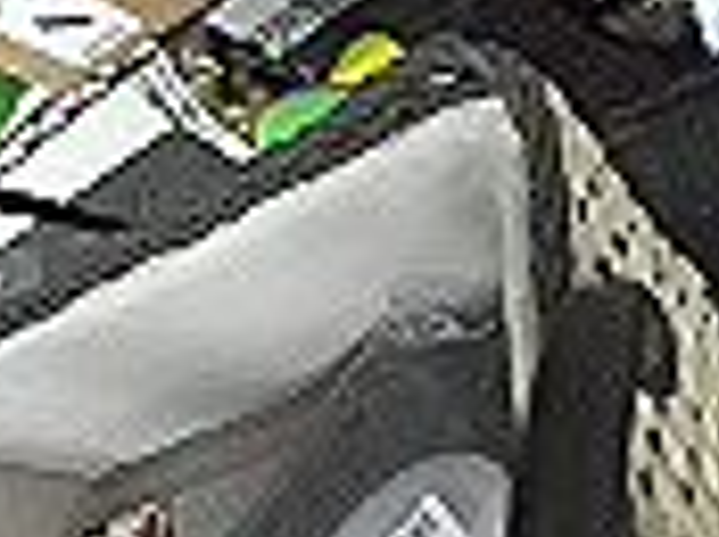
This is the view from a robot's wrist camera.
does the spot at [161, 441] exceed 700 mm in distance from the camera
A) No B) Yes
A)
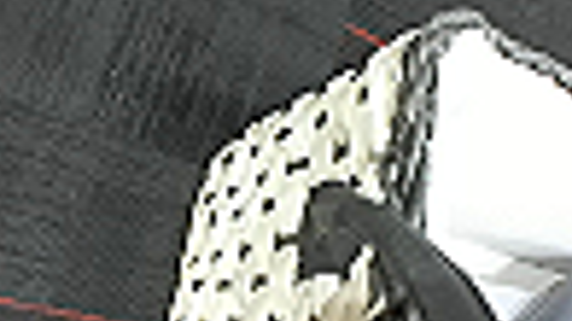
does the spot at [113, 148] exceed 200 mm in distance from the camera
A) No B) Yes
B)
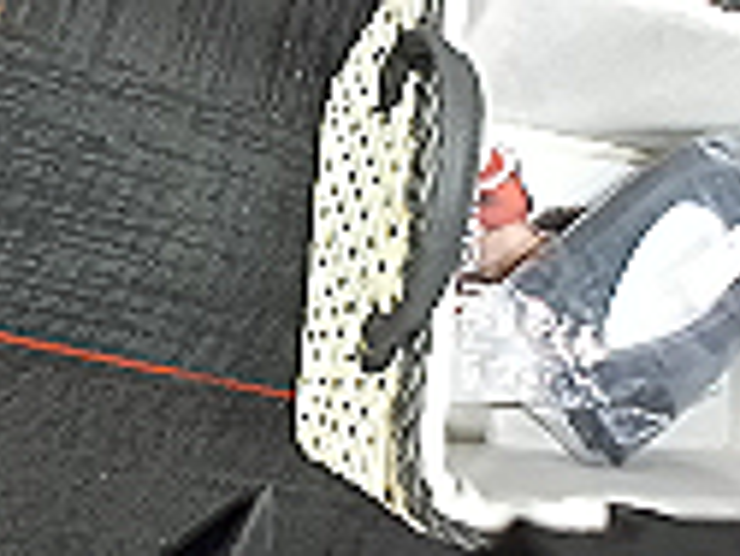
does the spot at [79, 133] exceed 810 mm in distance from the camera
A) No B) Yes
A)
